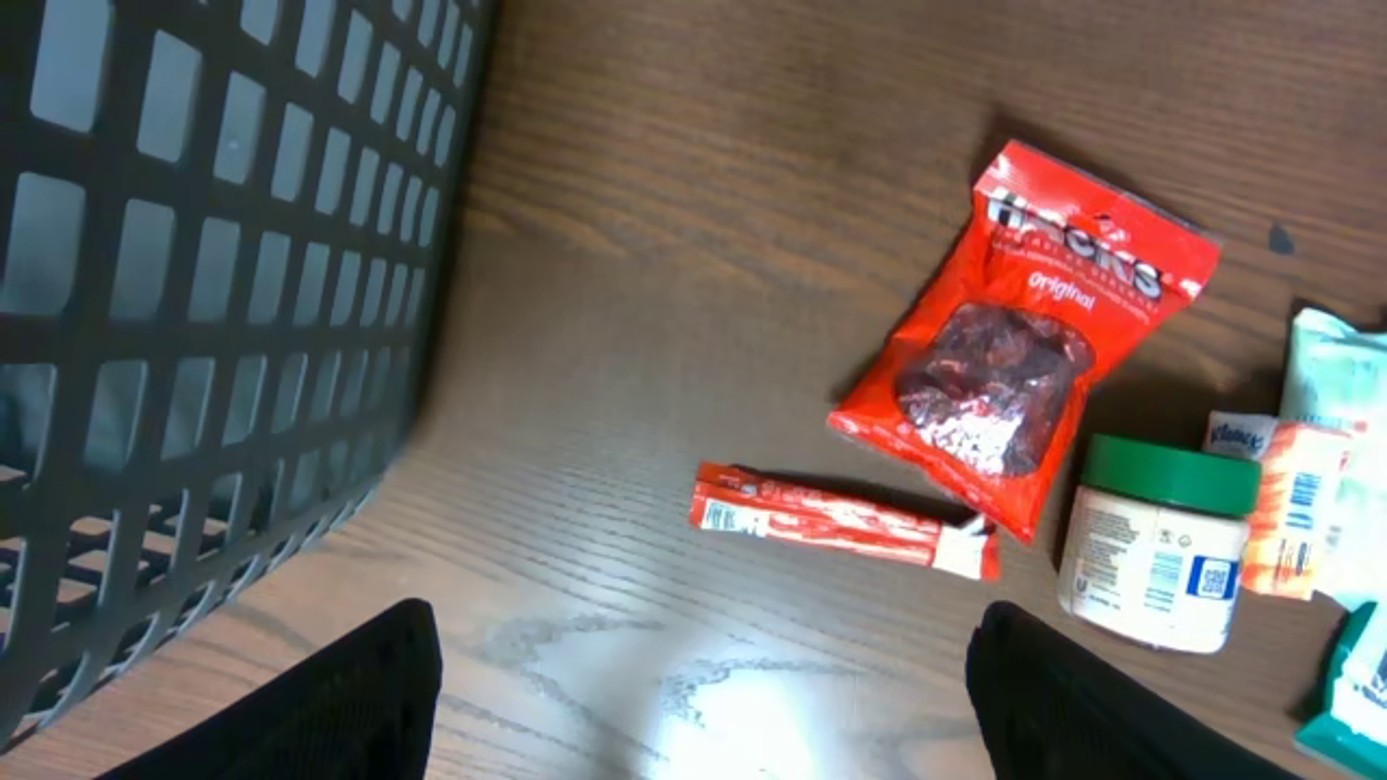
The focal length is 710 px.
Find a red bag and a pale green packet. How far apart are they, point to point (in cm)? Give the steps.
Red bag: at (1076, 267), depth ≈ 31.4 cm
Pale green packet: at (1336, 371), depth ≈ 32.4 cm
Difference in the image plane ≈ 13.5 cm
Depth difference = 32.4 - 31.4 = 1.0 cm
Distance = √(difference in the image plane² + depth difference²) = √(13.5² + 1.0²) = 13.5 cm
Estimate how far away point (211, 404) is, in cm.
18.8
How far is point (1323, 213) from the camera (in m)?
0.335
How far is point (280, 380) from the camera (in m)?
0.218
